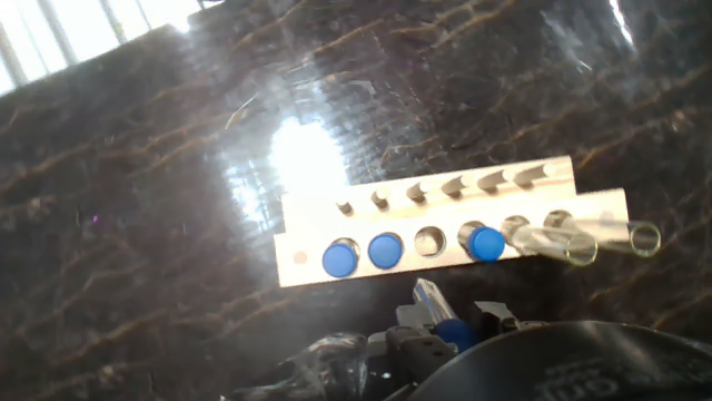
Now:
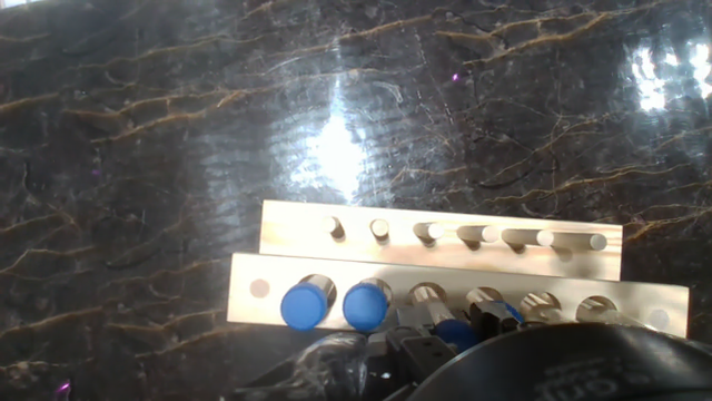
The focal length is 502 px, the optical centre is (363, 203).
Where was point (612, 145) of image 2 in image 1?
[550, 94]
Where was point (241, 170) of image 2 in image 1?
[256, 175]
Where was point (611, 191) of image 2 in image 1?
[556, 131]
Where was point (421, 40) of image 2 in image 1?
[379, 40]
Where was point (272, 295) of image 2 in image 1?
[310, 260]
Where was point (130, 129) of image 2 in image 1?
[158, 160]
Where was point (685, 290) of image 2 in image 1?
[622, 191]
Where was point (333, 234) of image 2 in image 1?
[342, 210]
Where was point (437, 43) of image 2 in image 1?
[393, 40]
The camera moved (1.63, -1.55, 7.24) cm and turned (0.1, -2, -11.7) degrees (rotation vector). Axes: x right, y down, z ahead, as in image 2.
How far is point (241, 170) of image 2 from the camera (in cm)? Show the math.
Same point in image 1: (256, 175)
Lens distortion: small
Without the rotation = (256, 175) rotated by (-0.1, 2, 11.7) degrees = (282, 157)
Disparity in x = 282 − 241 = 41 px
Pixels from centre = 282 − 363 = -81 px
Depth = (focal length × move right − pixels from centre × move ahead) / disparity = (502 × 1.63 − (-81) × 7.24) / 41 = (818.26 − (-586.44)) / 41 = 1404.7 / 41 = 34.3 cm
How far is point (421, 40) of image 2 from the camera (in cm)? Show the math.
Same point in image 1: (379, 40)
Lens distortion: small
Without the rotation = (379, 40) rotated by (-0.1, 2, 11.7) degrees = (429, 49)
Disparity in y = 49 − 40 = 9 px, too small to triangulate
Depth ≈ 34.5 cm
